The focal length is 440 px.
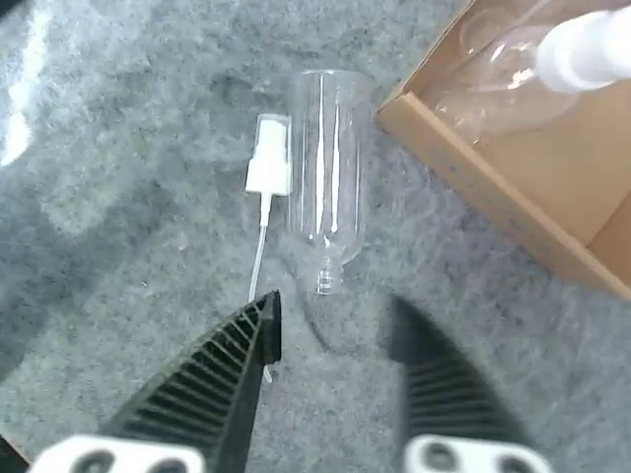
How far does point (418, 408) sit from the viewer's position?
0.092m

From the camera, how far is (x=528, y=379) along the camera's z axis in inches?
11.31

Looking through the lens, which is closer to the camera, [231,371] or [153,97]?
[231,371]

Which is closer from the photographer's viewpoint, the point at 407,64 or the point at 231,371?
the point at 231,371

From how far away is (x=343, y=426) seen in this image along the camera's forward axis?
27.4cm

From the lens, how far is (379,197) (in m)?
0.280

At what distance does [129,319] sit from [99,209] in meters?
0.065

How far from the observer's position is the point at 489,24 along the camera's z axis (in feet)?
0.932

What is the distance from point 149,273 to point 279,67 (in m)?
0.144

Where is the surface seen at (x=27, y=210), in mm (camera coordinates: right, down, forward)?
(-165, -15, 248)

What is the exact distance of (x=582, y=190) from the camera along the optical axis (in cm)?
30.2

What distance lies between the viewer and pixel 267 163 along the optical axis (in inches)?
9.76

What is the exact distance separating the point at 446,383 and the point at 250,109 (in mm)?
211

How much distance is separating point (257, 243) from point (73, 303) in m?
0.108

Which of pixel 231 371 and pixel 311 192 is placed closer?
pixel 231 371

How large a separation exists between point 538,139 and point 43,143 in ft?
0.994

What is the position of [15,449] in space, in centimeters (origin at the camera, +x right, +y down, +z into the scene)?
(-17.7, 12.2, 25.2)

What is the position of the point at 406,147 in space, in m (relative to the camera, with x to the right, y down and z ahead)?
(0.051, -0.056, 0.276)

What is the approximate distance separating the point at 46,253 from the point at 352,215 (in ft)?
0.580

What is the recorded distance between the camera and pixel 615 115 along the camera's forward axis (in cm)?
30.4

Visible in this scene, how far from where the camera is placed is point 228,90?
263 mm
